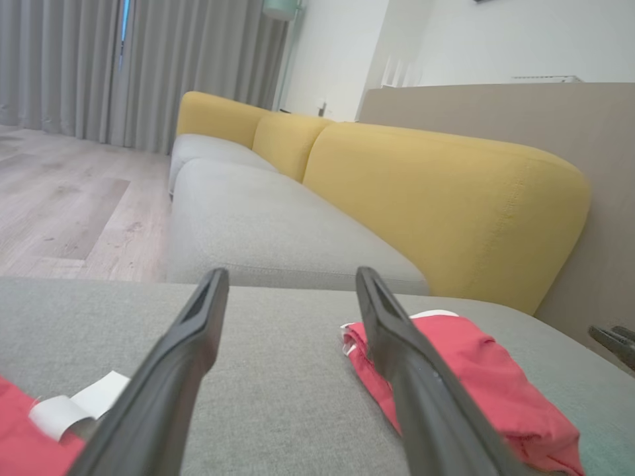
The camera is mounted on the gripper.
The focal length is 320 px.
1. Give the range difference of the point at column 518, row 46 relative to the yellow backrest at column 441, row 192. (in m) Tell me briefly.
By about 0.508 meters.
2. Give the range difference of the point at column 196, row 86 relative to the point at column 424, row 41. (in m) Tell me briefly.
By about 1.258 meters.
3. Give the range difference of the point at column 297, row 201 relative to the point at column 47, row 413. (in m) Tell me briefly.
By about 0.860 meters.
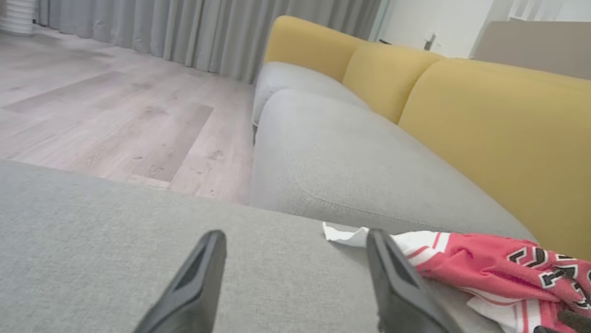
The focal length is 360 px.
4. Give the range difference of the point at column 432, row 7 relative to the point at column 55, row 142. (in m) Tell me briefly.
By about 1.119 meters.
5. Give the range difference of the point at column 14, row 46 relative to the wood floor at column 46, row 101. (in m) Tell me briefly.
By about 0.748 meters.
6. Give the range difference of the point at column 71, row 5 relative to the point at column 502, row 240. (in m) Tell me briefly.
By about 2.884 meters.
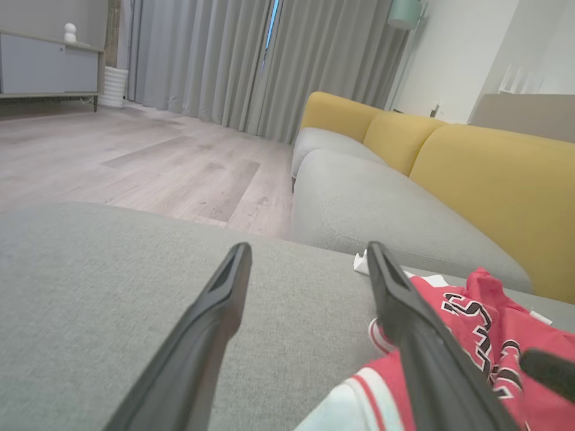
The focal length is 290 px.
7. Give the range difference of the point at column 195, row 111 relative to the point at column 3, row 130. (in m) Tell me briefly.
By about 1.913 meters.
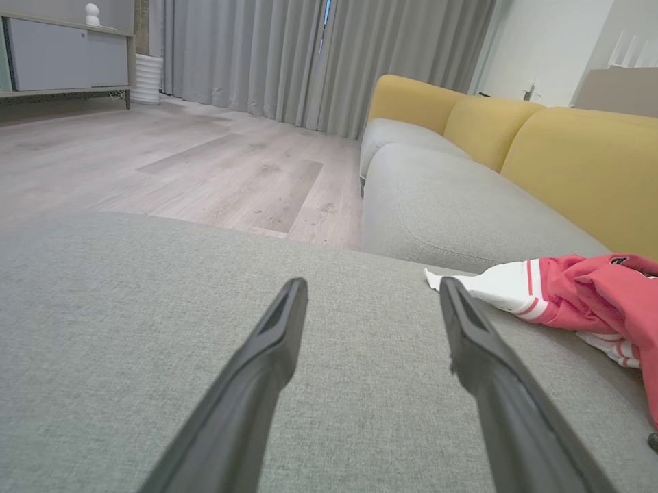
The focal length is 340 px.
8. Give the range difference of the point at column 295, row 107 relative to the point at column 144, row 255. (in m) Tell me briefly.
By about 3.136 meters.
